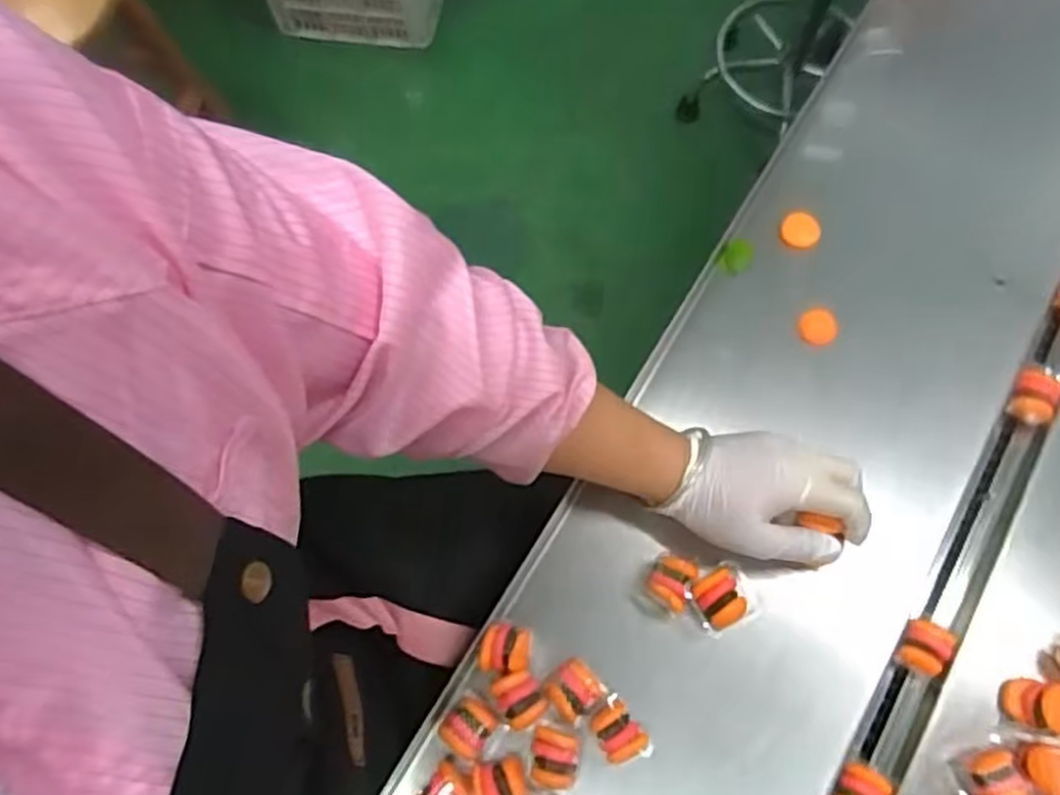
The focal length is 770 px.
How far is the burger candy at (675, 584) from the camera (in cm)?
50.7
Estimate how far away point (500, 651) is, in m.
0.488
